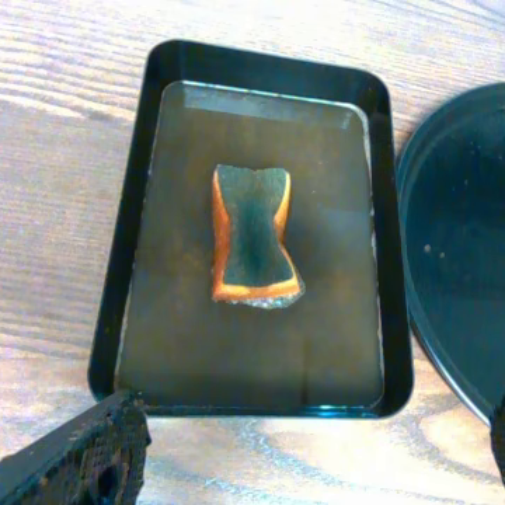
How far ahead of the fingertips, along the gripper's axis, is the small rectangular dark tray at pixel 184,62, in cm? -> 31.5 cm
What's the distance from the claw tips to the sponge at pixel 258,281, in cm? -> 20.5 cm
How far left or right of the fingertips is the small rectangular dark tray at pixel 184,62, in cm? -> left: 10.9 cm
Compute the up-down displacement of the small rectangular dark tray at pixel 184,62 from the gripper's pointing axis in the gripper frame. Answer in cm. -> up: 5.0 cm
